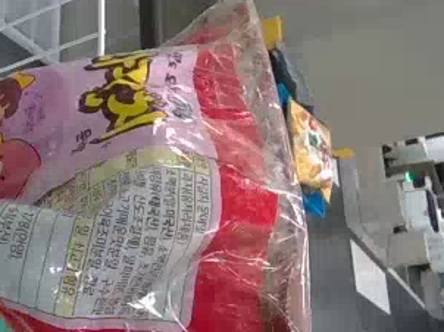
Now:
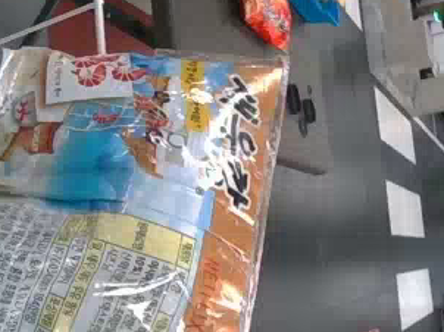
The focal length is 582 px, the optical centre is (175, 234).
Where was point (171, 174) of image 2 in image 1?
out of view
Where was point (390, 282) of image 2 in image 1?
out of view
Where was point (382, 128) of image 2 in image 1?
[358, 279]
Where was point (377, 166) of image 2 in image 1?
[352, 318]
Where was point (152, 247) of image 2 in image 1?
out of view
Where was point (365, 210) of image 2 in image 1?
out of view
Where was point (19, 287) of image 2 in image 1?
out of view
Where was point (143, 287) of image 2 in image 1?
out of view
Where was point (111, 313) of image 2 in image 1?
out of view
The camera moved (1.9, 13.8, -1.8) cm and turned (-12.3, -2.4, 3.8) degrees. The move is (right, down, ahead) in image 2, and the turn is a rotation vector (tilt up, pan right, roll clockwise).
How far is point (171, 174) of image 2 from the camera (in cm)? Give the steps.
Same point in image 1: out of view, so can't triangulate
Depth ≈ 17.5 cm
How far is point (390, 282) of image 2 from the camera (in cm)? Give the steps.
Same point in image 1: out of view, so can't triangulate
Depth ≈ 526.2 cm
